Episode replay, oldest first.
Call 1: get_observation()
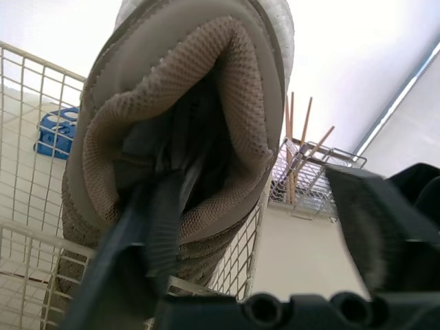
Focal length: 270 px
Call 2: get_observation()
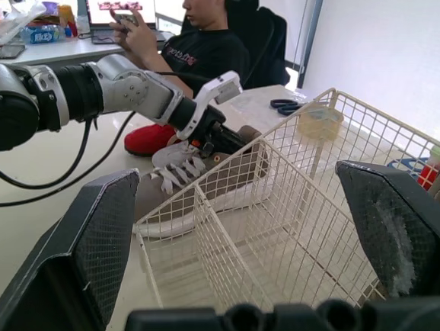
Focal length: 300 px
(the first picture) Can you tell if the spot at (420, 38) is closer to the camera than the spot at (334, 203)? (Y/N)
N
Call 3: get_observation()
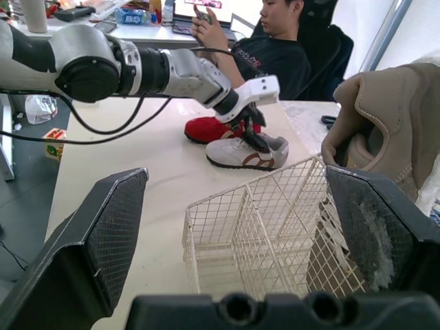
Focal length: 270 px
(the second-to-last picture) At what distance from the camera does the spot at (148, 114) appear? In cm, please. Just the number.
40.5
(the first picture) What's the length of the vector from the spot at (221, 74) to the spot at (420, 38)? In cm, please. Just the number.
95.3
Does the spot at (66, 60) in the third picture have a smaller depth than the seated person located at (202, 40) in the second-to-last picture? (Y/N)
Y
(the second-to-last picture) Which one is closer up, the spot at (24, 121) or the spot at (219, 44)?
spot at (24, 121)
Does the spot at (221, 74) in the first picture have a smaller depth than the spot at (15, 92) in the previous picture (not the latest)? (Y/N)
Y
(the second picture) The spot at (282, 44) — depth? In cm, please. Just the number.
114.5
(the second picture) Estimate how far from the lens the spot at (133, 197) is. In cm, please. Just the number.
9.8
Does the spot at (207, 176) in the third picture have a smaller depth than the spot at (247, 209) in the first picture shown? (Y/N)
N
